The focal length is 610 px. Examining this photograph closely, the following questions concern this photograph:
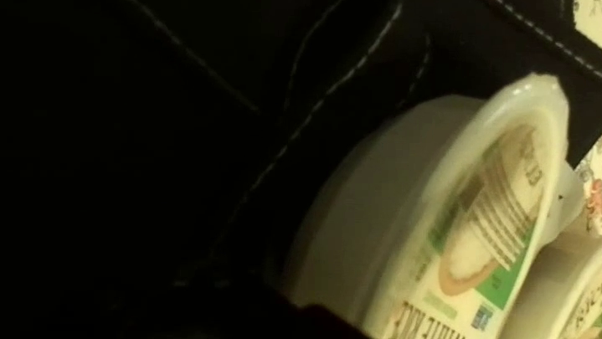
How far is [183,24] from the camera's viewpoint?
0.413ft

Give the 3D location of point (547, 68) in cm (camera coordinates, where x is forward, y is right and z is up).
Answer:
(20.1, 8.3, 3.4)

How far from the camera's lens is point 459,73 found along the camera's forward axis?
17.7cm

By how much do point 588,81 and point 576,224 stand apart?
96mm

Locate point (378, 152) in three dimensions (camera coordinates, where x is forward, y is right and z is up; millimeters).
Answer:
(145, 18, 4)

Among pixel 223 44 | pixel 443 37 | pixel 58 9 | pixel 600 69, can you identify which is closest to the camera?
pixel 58 9

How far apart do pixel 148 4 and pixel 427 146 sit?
6.7 centimetres

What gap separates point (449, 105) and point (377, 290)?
2.11 inches

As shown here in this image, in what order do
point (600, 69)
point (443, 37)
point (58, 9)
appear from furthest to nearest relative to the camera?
point (600, 69), point (443, 37), point (58, 9)

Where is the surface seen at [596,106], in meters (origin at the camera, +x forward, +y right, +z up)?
(0.223, 0.110, 0.023)

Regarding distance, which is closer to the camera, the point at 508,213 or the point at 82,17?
the point at 82,17

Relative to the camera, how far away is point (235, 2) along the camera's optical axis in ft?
0.433

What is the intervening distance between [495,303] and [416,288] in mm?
60

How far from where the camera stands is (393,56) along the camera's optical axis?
0.156m

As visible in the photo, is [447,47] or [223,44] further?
[447,47]

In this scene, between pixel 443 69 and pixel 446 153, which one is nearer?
pixel 446 153

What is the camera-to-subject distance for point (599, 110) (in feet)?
0.738

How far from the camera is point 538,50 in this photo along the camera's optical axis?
0.642 feet

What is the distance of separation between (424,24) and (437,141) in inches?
1.65

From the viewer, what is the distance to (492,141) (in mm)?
148

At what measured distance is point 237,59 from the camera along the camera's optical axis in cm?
13.7

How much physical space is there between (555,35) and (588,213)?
0.407ft

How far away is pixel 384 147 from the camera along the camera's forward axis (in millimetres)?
145
